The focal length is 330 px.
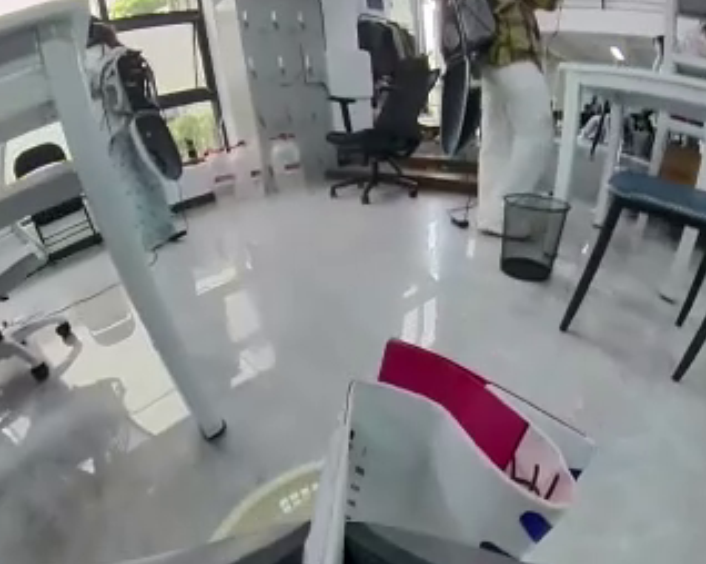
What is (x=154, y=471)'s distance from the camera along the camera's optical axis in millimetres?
554

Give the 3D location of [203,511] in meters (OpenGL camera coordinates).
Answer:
(-0.270, -0.397, -0.472)

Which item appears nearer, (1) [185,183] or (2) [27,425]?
(2) [27,425]

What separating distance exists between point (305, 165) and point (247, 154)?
2.147 feet

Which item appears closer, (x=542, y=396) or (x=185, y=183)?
(x=542, y=396)

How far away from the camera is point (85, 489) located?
19.95 inches

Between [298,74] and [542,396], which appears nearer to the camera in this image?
[542,396]

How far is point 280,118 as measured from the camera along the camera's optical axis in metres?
3.142

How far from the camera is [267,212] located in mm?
2497

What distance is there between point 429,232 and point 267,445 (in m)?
1.399

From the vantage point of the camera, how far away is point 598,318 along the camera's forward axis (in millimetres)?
943

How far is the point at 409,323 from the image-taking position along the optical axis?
3.241 feet

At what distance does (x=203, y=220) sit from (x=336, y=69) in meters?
2.112

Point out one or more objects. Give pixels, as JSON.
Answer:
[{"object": "wrapper", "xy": [462, 451]}, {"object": "standing person", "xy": [513, 52]}, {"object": "bin", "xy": [269, 500]}]

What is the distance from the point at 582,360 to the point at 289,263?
118.2cm

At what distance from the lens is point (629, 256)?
140.2 cm

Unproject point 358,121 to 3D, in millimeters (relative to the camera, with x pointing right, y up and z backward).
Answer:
(68, 1774, -3705)

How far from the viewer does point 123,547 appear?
1.306ft
